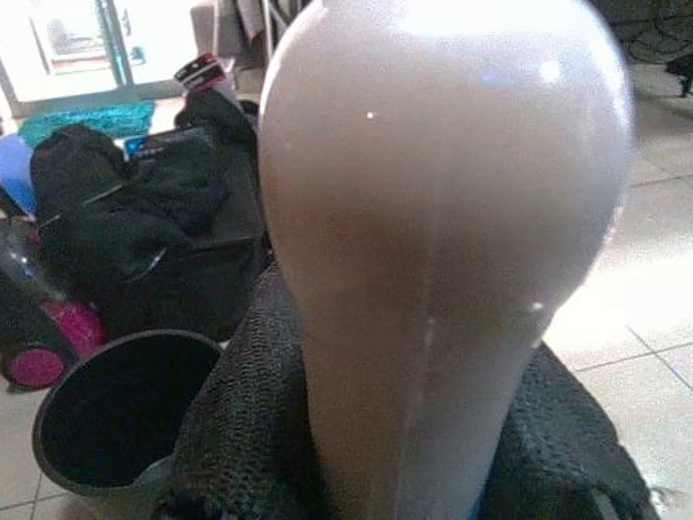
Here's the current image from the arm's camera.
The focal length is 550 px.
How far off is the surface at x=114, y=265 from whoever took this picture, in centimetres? 88.6 centimetres.
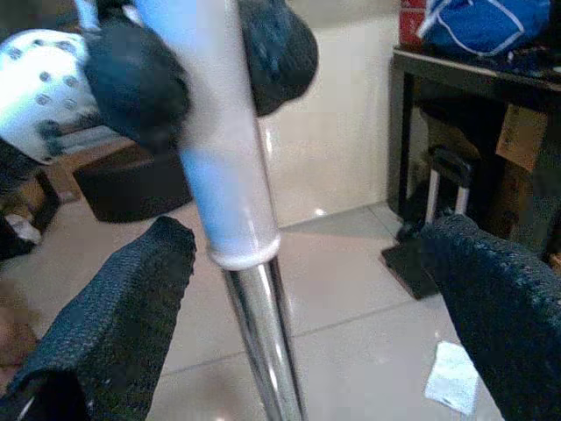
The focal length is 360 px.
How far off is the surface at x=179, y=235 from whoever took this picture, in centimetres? 9.5 centimetres.
